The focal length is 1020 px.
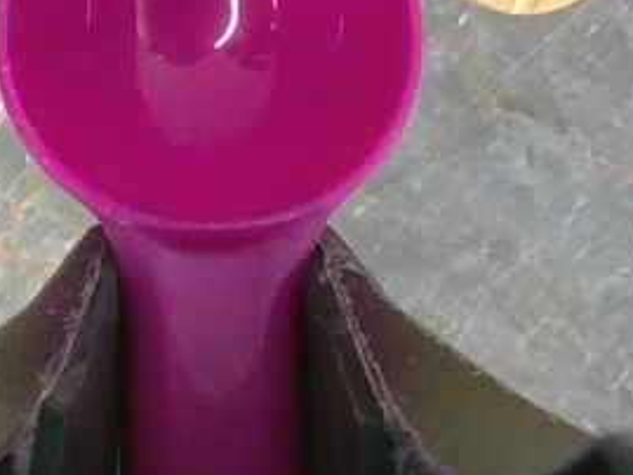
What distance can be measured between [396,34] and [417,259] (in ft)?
0.941

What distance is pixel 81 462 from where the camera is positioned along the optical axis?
85 mm

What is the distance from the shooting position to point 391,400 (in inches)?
3.39

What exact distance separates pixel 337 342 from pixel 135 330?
0.032m

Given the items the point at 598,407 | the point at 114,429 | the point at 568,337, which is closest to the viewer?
the point at 114,429

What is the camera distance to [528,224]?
434mm

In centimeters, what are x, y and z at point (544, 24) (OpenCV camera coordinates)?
(8.3, -7.9, 37.6)

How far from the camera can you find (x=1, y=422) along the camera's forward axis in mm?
78

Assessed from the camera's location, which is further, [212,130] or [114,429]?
[212,130]

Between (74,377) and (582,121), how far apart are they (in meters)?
0.350

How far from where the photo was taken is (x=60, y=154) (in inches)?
5.00

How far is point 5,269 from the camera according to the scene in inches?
13.71

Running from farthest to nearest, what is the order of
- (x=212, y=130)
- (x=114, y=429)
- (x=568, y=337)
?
1. (x=568, y=337)
2. (x=212, y=130)
3. (x=114, y=429)

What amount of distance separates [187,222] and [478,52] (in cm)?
26.9

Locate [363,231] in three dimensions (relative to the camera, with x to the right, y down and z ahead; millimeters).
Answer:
(17, -3, 401)

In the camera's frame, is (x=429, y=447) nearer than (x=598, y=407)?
Yes

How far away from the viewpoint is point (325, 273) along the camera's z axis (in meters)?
0.122

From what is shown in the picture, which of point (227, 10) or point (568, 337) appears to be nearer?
point (227, 10)

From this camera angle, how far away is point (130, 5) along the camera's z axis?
0.150m

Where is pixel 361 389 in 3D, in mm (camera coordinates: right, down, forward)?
(4, 13, 90)

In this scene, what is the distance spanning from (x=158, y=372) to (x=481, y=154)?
0.971 feet

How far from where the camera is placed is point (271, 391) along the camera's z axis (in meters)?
0.122
